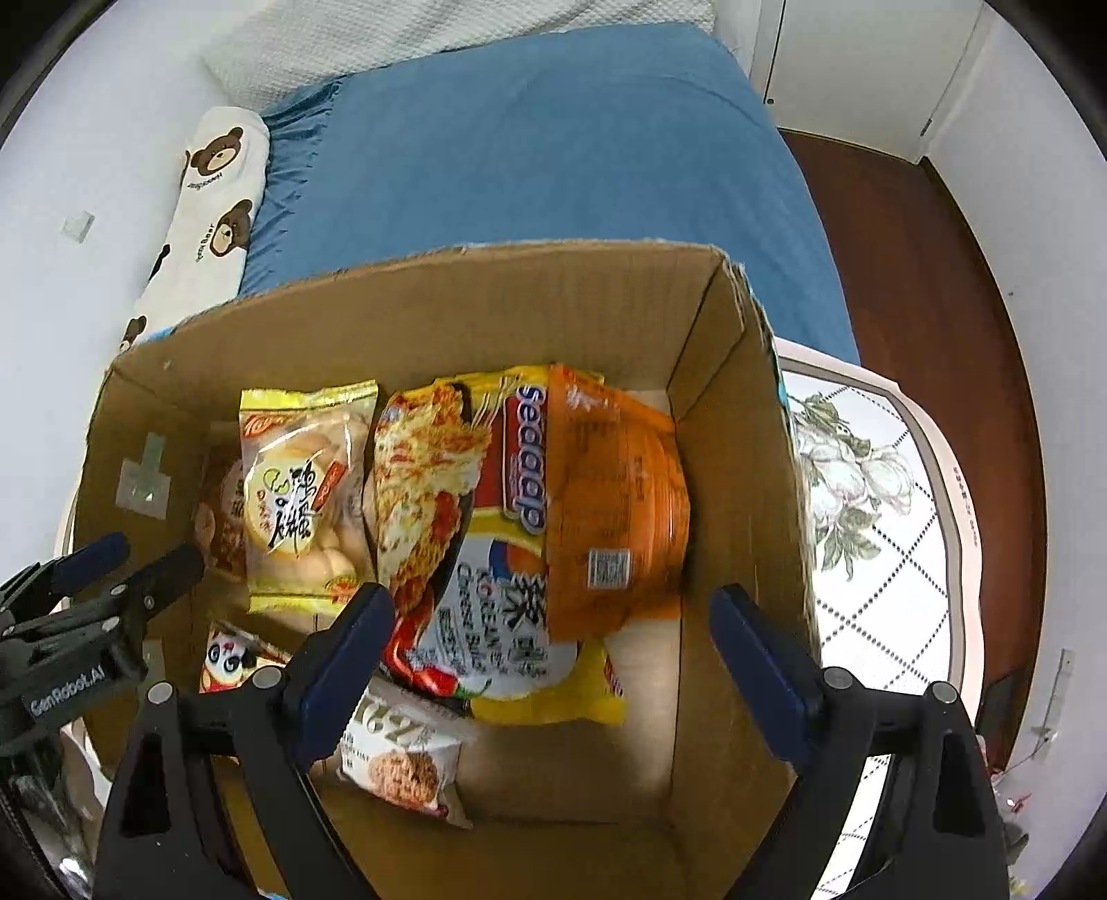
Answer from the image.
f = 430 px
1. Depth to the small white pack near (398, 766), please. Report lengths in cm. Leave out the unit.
14.3
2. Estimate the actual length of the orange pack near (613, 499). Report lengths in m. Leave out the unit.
0.102
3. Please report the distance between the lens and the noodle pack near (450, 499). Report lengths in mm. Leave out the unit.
175
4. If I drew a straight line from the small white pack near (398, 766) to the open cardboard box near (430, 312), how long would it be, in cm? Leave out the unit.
18.9
